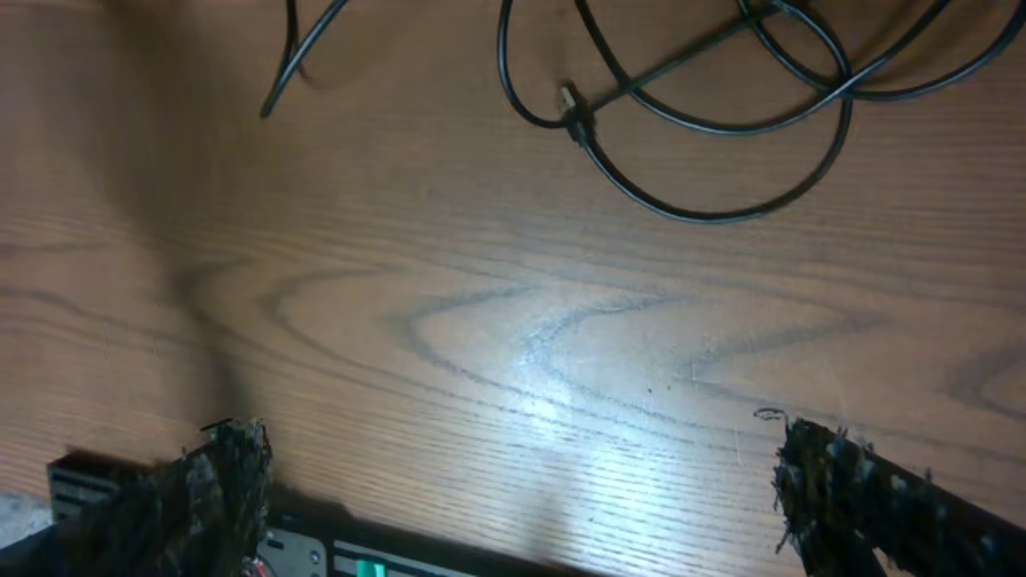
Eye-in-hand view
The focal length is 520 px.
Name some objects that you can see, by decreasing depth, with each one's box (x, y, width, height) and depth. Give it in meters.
black cable: [260, 0, 88, 119], 0.345 m
black cable: [497, 0, 529, 223], 0.307 m

